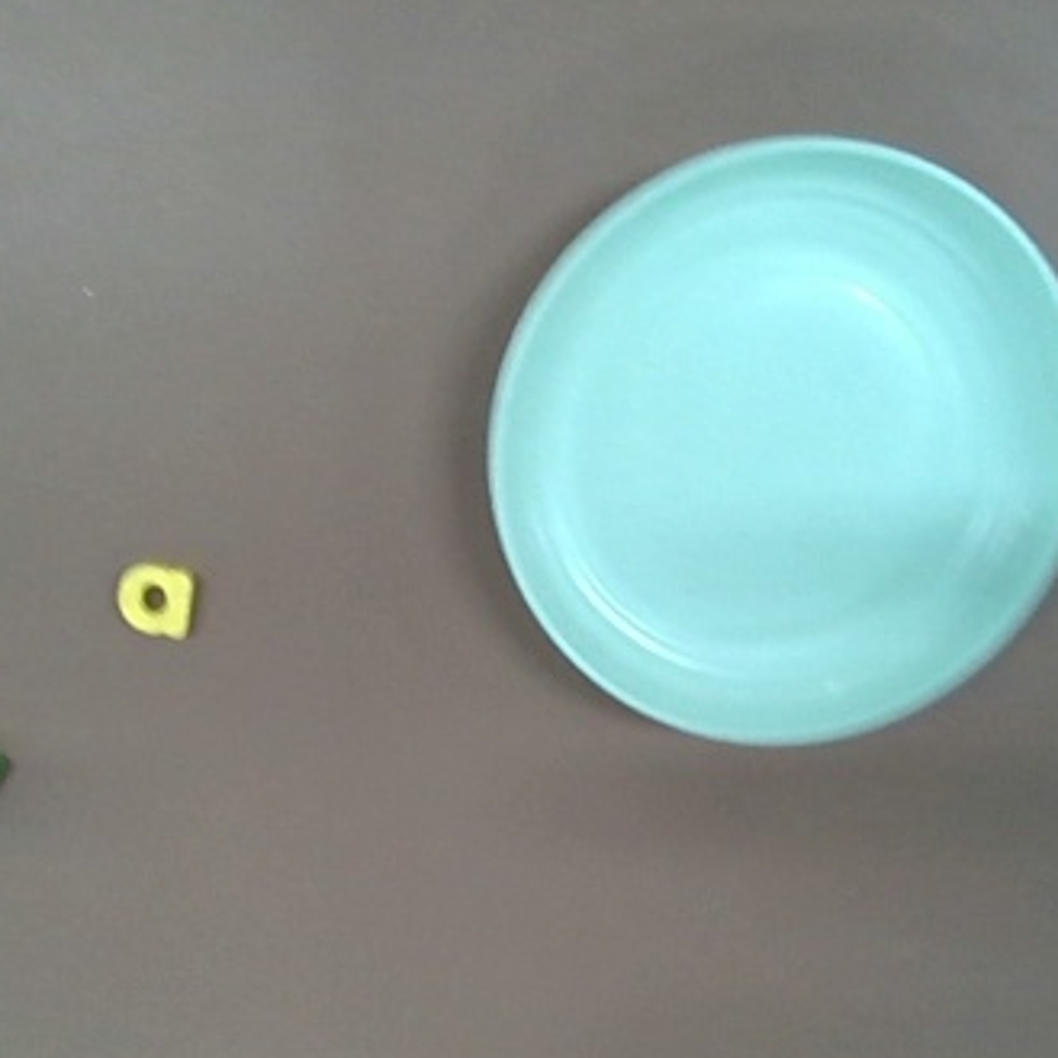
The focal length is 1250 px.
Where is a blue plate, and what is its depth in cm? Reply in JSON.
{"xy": [789, 448], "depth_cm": 43.1}
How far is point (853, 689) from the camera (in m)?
0.445
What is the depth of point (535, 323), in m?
0.399
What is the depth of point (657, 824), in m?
0.480
